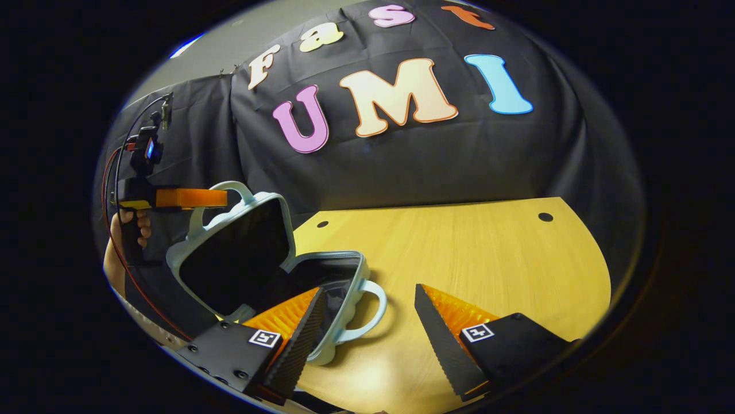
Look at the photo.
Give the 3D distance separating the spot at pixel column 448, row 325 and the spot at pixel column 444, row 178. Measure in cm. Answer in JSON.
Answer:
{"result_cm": 62.8}
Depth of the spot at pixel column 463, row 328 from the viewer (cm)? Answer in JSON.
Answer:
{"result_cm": 7.3}
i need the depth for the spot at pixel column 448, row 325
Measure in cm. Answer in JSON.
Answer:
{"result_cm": 8.0}
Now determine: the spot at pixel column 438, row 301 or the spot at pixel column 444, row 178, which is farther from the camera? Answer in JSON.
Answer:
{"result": "spot at pixel column 444, row 178"}
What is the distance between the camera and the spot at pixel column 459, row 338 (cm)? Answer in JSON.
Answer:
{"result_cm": 6.4}
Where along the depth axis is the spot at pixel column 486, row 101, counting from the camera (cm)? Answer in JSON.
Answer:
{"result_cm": 42.9}
